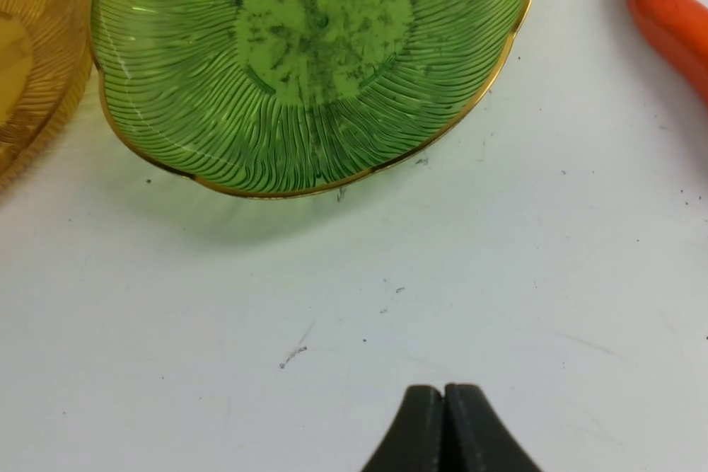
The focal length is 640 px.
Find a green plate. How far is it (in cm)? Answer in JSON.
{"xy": [274, 96], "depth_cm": 36.6}
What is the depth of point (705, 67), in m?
0.30
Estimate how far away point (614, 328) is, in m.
0.30
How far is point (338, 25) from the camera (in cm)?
37.1
